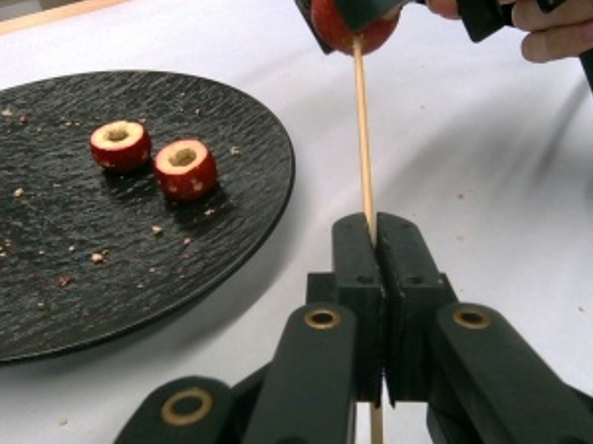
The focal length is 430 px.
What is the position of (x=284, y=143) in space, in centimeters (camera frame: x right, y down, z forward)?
(-0.6, -4.2, 23.0)

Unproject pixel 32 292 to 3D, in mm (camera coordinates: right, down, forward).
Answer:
(-104, 28, 176)

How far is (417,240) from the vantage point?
0.301 ft

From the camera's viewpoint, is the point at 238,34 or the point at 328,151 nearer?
the point at 328,151

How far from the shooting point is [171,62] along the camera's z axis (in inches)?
13.94

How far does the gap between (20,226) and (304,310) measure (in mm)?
185

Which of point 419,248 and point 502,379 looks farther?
point 419,248

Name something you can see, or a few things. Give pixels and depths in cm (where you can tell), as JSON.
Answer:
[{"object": "black round plate", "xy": [26, 276], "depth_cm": 18.4}, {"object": "thin wooden skewer", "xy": [363, 127]}]

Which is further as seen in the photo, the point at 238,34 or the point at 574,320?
the point at 238,34

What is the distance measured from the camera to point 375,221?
10.7cm

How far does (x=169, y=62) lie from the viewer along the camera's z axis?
354mm

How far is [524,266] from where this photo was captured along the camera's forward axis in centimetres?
19.7

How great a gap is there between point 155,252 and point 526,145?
0.232 metres

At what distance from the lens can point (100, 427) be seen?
0.151 m

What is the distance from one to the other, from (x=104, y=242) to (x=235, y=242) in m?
0.062

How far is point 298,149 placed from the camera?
26.7 centimetres

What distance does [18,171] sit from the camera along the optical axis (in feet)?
0.773

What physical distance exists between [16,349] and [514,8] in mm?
241
